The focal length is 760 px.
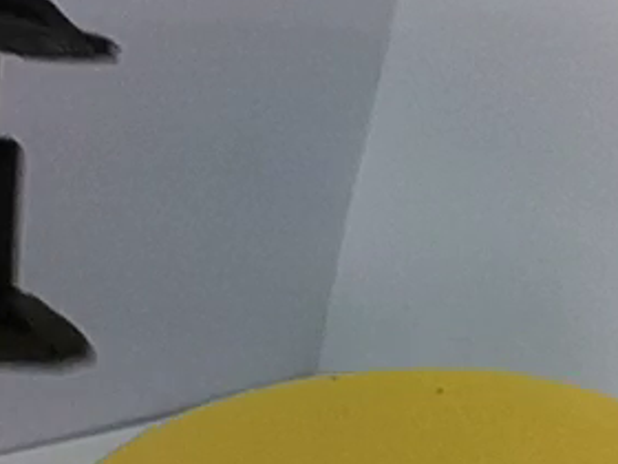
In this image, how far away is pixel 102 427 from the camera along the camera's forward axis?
87.8 centimetres

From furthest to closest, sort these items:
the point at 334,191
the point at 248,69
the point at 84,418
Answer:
the point at 334,191 > the point at 84,418 > the point at 248,69

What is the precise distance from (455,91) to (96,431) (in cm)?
57.2

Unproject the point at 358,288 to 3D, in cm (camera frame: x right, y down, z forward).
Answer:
(6.2, 7.1, 95.1)

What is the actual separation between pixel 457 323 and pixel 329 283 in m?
0.225

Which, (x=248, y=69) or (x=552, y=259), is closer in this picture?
(x=552, y=259)

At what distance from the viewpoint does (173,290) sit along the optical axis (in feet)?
2.806

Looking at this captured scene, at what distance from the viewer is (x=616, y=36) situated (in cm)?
61.7

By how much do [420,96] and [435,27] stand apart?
3.10 inches

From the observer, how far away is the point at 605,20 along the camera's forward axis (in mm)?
624

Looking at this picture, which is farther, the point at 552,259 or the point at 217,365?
the point at 217,365

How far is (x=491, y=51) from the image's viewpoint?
29.13 inches

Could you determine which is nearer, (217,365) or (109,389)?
(109,389)

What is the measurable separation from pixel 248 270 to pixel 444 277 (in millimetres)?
236

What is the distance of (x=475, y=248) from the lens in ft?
2.553

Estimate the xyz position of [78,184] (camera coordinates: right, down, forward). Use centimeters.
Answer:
(-23.0, -4.9, 73.7)

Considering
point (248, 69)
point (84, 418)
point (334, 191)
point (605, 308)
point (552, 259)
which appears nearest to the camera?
point (605, 308)

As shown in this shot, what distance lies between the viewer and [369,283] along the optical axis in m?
0.930

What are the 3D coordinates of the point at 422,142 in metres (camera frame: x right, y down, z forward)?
(0.125, -0.100, 0.834)

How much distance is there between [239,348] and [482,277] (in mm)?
334

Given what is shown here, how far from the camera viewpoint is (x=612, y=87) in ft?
2.050

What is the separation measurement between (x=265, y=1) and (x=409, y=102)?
7.96 inches

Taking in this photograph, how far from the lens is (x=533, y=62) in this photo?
27.41 inches
